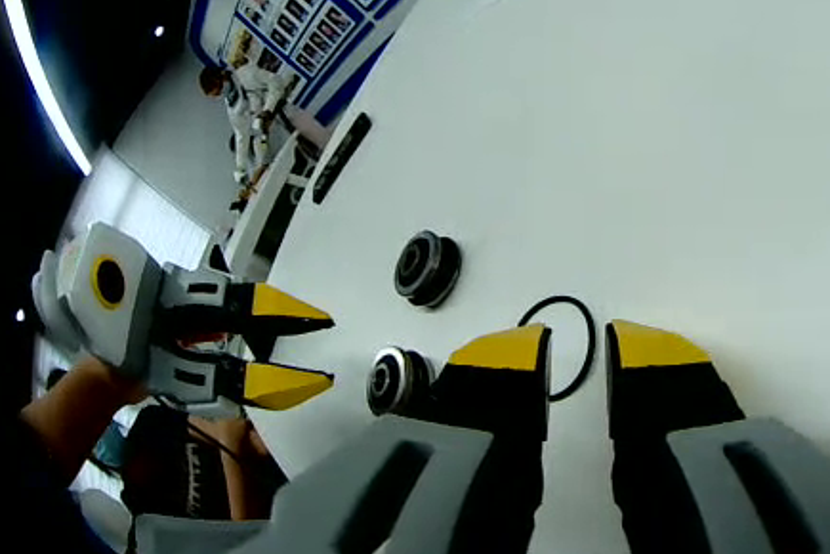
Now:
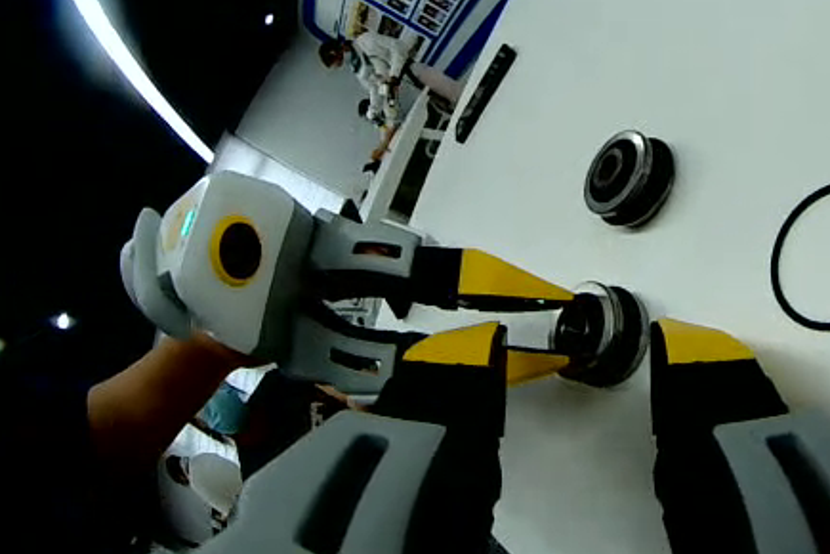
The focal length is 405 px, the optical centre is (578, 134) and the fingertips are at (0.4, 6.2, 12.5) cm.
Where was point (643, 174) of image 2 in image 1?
[433, 268]
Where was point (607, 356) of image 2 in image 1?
[400, 407]
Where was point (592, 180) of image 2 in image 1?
[399, 268]
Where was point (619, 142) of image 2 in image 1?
[418, 240]
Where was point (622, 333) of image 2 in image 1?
[411, 389]
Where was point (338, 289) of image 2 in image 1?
[183, 324]
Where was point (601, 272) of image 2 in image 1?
[402, 338]
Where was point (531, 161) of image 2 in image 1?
[366, 236]
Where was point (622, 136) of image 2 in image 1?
[422, 235]
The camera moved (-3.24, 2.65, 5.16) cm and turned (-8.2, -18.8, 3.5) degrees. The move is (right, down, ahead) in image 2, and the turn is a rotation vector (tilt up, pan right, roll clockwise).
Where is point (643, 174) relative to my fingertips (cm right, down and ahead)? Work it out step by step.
Same point in image 1: (433, 268)
Lens distortion: too large to triangulate
Depth ≈ 16.5 cm
Right of the camera = (x - centre x) * depth / focal length = (643 - 578) * 16.5 / 405 = 2.6 cm
Down from the camera = (y - centre y) * depth / focal length = (174 - 134) * 16.5 / 405 = 1.6 cm
Offset = (right, down, depth) - fingertips = (2.6, 1.6, 16.5) - (0.4, 6.2, 12.5) = (2.2, -4.6, 4.0) cm
Would closing now pinch that exact spot? no
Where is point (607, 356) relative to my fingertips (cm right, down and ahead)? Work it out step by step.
Same point in image 1: (400, 407)
Lens distortion: too large to triangulate
Depth ≈ 13.1 cm
Right of the camera ≈ 1.1 cm
Down from the camera ≈ 8.0 cm
Offset = (right, down, depth) - fingertips = (1.1, 8.0, 13.1) - (0.4, 6.2, 12.5) = (0.7, 1.8, 0.6) cm
Would closing now pinch that exact spot? no
